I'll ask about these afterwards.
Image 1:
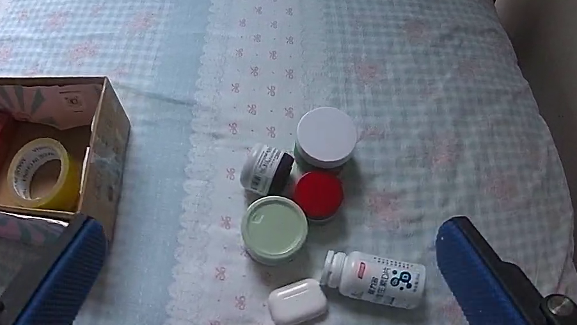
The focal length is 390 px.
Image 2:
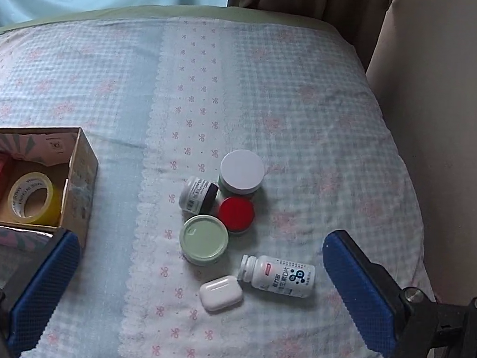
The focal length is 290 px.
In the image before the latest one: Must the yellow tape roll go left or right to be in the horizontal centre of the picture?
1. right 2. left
1
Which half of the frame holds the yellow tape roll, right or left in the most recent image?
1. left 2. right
1
